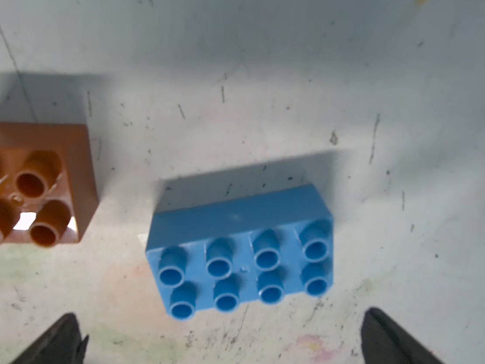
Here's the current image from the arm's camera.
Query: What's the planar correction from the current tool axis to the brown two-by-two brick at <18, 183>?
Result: left 5.6 cm and up 4.4 cm
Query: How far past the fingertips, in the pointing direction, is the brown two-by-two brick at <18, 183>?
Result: 0.8 cm
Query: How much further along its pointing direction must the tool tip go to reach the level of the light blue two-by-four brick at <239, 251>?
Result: 1.5 cm
